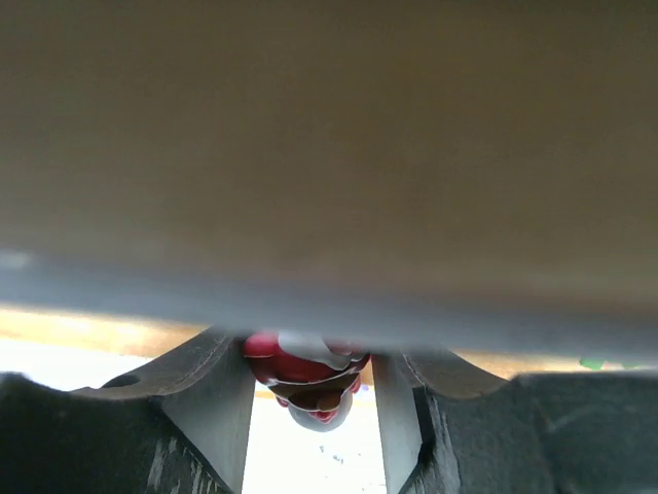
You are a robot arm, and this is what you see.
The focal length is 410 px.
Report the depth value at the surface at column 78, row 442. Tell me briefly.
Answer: Depth: 4.7 centimetres.
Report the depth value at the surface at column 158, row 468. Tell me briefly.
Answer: Depth: 6.4 centimetres.
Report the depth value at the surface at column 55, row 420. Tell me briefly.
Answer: Depth: 4.3 centimetres.
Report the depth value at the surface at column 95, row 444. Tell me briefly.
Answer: Depth: 5.0 centimetres.
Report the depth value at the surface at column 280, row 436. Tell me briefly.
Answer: Depth: 37.9 centimetres.
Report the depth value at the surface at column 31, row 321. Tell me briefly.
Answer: Depth: 16.7 centimetres.
